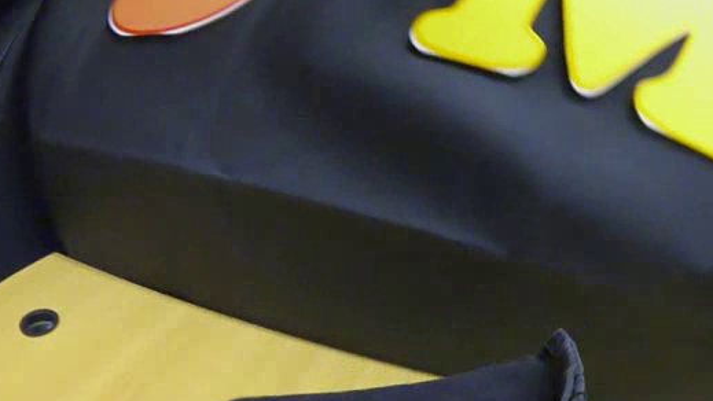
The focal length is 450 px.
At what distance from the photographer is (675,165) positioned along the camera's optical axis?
0.947 feet

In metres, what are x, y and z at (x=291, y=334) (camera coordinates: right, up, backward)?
(-0.072, -0.146, -0.435)

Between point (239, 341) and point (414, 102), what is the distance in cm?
31.8

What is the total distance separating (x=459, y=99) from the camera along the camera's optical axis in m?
0.33

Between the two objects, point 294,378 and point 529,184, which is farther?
point 294,378

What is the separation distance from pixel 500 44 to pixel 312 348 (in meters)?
0.37

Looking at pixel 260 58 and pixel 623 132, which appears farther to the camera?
pixel 260 58

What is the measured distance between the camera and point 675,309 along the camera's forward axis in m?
0.31

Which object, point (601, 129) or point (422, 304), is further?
point (422, 304)

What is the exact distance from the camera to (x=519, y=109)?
318 mm

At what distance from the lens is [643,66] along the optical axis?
11.14 inches

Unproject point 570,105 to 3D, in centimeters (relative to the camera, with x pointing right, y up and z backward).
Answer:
(15.3, 9.1, -30.6)

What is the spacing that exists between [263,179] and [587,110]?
270 mm

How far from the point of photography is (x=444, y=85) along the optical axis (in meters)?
0.33

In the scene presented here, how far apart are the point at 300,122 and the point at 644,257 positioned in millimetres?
322

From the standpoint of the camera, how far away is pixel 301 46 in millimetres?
361

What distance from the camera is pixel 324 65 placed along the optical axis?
0.36 m

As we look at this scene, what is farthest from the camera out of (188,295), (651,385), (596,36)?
(188,295)

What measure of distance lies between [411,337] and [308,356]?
12.0 centimetres

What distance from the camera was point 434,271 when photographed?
0.36m

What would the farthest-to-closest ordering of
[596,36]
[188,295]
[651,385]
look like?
[188,295] > [651,385] > [596,36]

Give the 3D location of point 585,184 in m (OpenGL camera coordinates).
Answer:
(0.176, 0.020, -0.313)

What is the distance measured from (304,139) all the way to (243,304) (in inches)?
7.73
